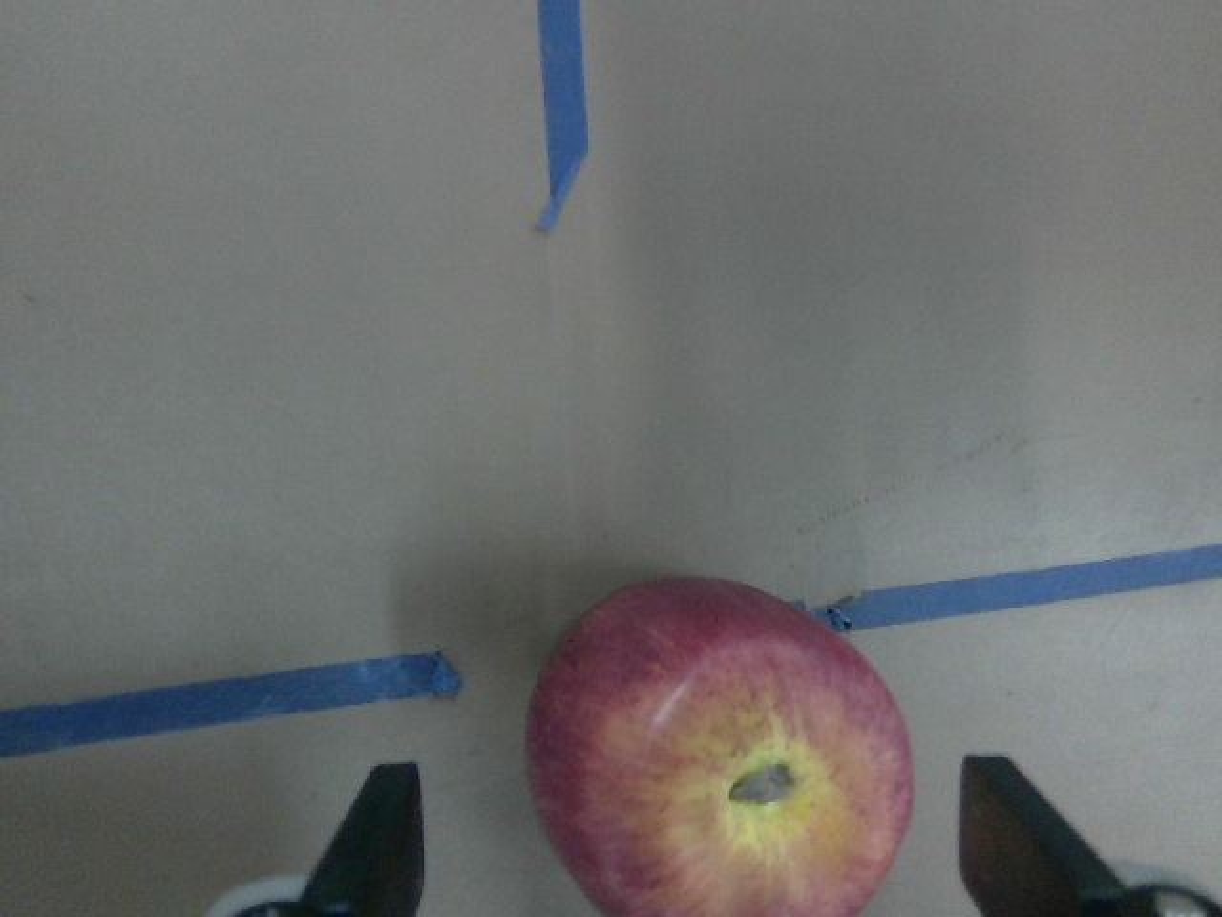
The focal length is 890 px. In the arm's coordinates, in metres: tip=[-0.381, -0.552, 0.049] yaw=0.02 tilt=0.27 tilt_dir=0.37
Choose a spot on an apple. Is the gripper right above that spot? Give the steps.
Apple: pixel (718, 759)
Where the gripper would land: (684, 779)
Error right in the image: about 0.003 m
Error up in the image: about 0.005 m
Image right, in the arm's axes = (cos(yaw), sin(yaw)) = (cos(0.02), sin(0.02)) = (1.000, 0.020)
Image up, in the arm's axes = (-sin(yaw), cos(yaw)) = (-0.020, 1.000)
Move = error right * image right + error up * image up = 0.003 * (1.000, 0.020) + 0.005 * (-0.020, 1.000) = (0.003, 0.005) m
Target = tip + move = (-0.381, -0.552) + (0.003, 0.005) = (-0.378, -0.547) m
Distance to move = sqrt(0.003^2 + 0.005^2) = 0.006 m
Lined up (within 0.02 m)? 0.006 < 0.02, so yes
